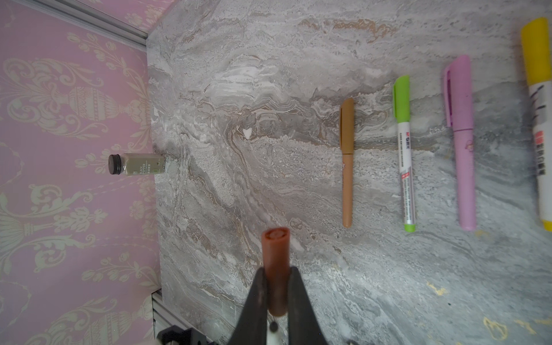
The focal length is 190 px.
When you look at this photo, can you tell me which of the two, the spot at <464, 161> or the spot at <51, 185>, is positioned farther away from the camera that took it?
The spot at <51, 185>.

Relative to the camera, is the spot at <151, 21> nearer than the spot at <237, 281>?
No.

how far away is the spot at <118, 170> from the spot at <237, 281>
Use millimetres.
Roughly 350 mm.

How far does the spot at <58, 189> sit from the spot at <294, 214> in millimetres?
Roughly 564 mm.

The spot at <118, 170> and the spot at <294, 214>: which is further from the camera?
The spot at <118, 170>.

Tell me the distance between the camera and the spot at <58, 189>. Use millimetres.
Roughly 450 mm.

